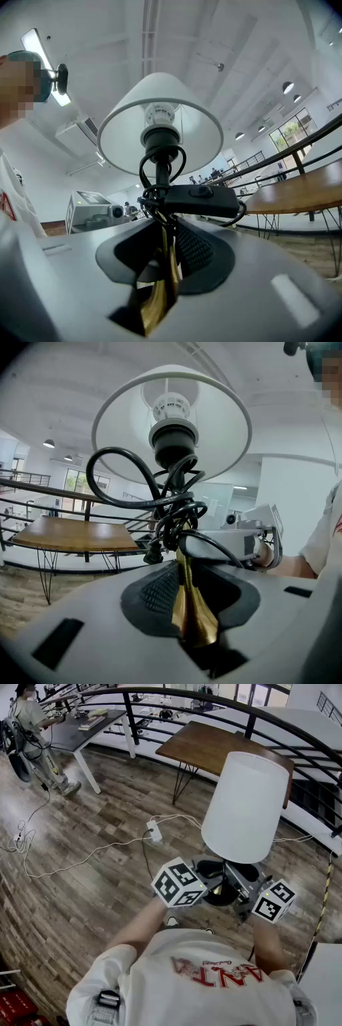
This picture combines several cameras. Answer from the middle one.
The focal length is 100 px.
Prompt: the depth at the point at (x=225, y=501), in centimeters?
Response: 329.3 centimeters

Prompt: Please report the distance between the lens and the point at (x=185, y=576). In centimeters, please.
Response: 9.5 centimeters

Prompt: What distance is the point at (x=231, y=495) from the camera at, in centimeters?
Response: 315.1 centimeters

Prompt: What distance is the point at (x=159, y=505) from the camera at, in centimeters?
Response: 9.7 centimeters

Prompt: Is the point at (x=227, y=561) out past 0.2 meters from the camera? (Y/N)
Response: N

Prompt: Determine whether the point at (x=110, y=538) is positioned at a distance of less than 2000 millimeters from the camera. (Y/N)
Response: Y

